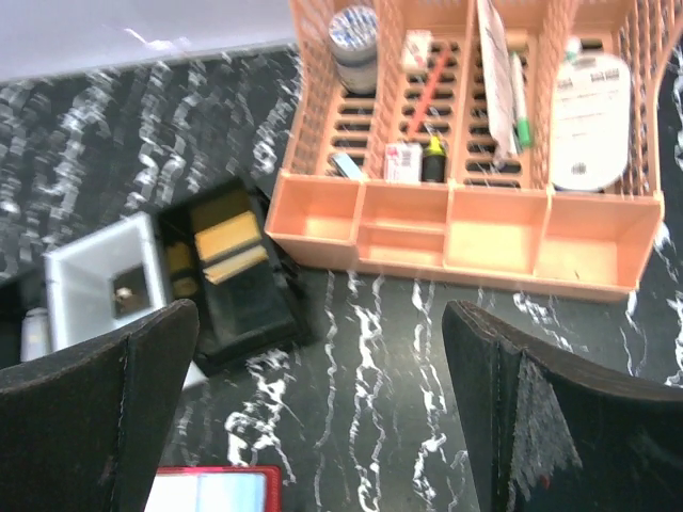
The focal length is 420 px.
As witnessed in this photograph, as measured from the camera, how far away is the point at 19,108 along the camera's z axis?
26.01 inches

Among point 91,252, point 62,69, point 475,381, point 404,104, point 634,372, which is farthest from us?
point 62,69

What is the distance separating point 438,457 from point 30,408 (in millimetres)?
376

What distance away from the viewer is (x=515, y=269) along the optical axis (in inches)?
15.56

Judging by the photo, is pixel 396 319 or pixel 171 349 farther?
pixel 396 319

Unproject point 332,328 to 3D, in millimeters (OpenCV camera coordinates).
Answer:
(-10, 71, 439)

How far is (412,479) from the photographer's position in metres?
0.377

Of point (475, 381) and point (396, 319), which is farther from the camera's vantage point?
point (396, 319)

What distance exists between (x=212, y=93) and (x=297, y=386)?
417 millimetres

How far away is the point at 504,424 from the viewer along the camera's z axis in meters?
0.097

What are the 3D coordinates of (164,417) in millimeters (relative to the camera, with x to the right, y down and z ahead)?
(-50, 45, 119)

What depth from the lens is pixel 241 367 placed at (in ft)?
1.461

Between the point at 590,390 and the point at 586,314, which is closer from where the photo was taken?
the point at 590,390

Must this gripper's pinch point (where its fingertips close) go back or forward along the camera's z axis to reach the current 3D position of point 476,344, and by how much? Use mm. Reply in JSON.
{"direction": "back", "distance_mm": 34}

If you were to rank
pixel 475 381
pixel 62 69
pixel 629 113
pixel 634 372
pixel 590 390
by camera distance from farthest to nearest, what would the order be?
1. pixel 62 69
2. pixel 629 113
3. pixel 634 372
4. pixel 475 381
5. pixel 590 390

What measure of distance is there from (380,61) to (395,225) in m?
0.187

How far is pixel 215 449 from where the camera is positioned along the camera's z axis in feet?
1.387

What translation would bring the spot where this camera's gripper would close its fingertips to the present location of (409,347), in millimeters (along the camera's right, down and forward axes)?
(74, 70, 267)

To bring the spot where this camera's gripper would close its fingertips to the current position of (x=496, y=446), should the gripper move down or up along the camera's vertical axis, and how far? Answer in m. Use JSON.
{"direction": "down", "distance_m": 0.029}

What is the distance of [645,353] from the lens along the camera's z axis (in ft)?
1.219

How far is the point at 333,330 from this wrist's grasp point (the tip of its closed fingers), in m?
0.294

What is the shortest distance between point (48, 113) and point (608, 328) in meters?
0.801

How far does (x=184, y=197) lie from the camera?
44.0cm

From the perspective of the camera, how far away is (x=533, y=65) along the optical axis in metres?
0.467

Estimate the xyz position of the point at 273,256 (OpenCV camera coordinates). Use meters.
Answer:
(-0.064, -0.003, 0.392)

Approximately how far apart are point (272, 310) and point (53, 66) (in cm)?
57.3

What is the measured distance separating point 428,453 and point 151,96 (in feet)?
1.947
